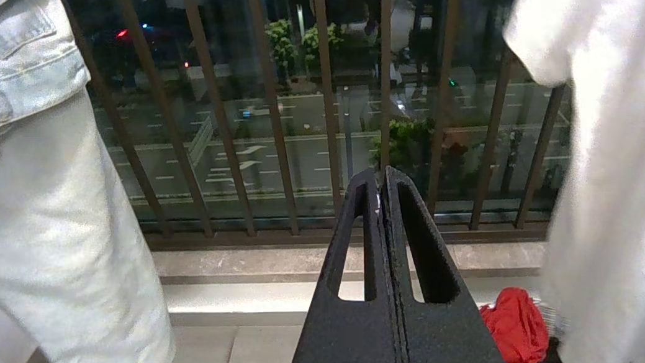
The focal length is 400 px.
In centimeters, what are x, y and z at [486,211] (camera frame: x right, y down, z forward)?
(45.6, 8.2, 110.5)

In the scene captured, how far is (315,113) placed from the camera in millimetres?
952

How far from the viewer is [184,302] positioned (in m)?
1.217

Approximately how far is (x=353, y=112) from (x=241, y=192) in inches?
14.83

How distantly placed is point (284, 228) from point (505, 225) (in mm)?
615

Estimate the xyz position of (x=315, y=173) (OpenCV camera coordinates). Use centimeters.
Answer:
(-1.8, -1.9, 105.9)

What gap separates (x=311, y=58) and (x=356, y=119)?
17.6 centimetres

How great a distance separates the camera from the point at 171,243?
3.888 ft

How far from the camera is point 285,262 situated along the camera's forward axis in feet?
3.706

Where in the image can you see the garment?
(629, 186)

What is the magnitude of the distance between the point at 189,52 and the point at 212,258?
1.860 ft

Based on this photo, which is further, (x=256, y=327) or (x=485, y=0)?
(x=256, y=327)

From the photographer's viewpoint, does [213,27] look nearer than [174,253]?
Yes

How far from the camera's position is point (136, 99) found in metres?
0.955

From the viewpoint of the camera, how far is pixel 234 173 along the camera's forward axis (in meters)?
1.064

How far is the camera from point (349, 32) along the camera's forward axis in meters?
0.832

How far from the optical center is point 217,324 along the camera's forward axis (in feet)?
4.148
